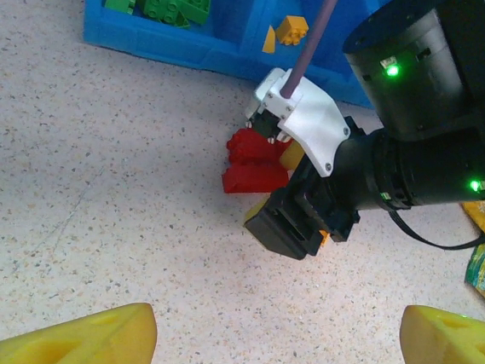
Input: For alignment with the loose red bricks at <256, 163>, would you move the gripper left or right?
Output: The loose red bricks at <256, 163>? left.
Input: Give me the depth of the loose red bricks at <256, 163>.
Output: Roughly 34.9cm from the viewpoint.
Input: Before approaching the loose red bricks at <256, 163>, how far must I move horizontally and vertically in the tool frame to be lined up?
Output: It's 2.3cm to the left and 5.1cm down.
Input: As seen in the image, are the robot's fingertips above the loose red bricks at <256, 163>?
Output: No.
